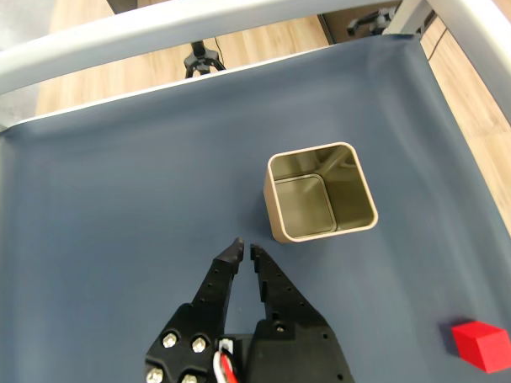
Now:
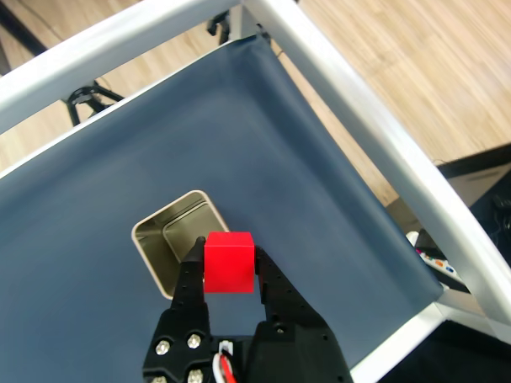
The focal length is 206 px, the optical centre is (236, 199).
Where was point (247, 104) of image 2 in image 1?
[385, 99]
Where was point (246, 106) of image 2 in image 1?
[384, 100]
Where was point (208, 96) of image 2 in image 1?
[345, 82]
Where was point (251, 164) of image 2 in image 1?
[376, 158]
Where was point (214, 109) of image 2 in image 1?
[348, 96]
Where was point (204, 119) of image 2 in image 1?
[336, 102]
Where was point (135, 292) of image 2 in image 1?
hidden
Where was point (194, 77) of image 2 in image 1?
[336, 62]
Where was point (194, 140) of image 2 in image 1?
[319, 120]
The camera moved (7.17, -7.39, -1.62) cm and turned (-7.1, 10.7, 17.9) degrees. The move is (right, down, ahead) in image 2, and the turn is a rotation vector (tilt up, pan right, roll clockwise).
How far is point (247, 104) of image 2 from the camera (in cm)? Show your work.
In image 1: (385, 99)
Lens distortion: small
With the camera's turn undone = (385, 99) rotated by (7.1, -10.7, -17.9) degrees = (303, 42)
Disparity in y = 42 - 104 = -62 px
Pixels from centre = 42 - 199 = -157 px
Depth = (focal length * move down - pixels from centre * move ahead) / disparity = (206 * (-7.39) - (-157) * (-1.62)) / (-62) = (-1522.34 - 254.34) / (-62) = -1776.68 / (-62) = 28.7 cm
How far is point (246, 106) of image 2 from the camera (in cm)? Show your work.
In image 1: (384, 100)
Lens distortion: small
With the camera's turn undone = (384, 100) rotated by (7.1, -10.7, -17.9) degrees = (302, 43)
Disparity in y = 43 - 106 = -63 px
Pixels from centre = 43 - 199 = -156 px
Depth = (focal length * move down - pixels from centre * move ahead) / disparity = (206 * (-7.39) - (-156) * (-1.62)) / (-63) = (-1522.34 - 252.72) / (-63) = -1775.06 / (-63) = 28.2 cm
